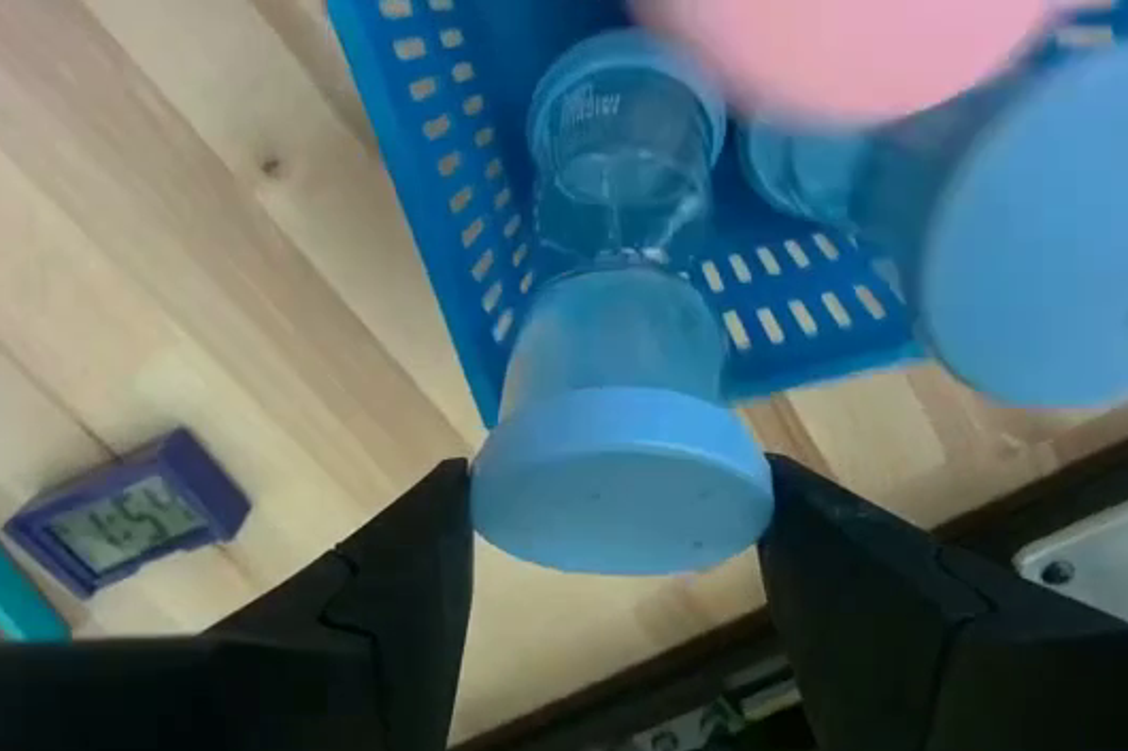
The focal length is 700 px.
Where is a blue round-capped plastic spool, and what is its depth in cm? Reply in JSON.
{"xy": [620, 471], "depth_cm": 8.8}
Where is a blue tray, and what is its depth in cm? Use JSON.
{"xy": [450, 56], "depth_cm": 13.3}
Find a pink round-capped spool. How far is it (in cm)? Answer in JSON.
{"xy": [833, 62], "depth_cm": 7.0}
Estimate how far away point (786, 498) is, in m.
0.092
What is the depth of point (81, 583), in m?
0.221
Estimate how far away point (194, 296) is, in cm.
19.1
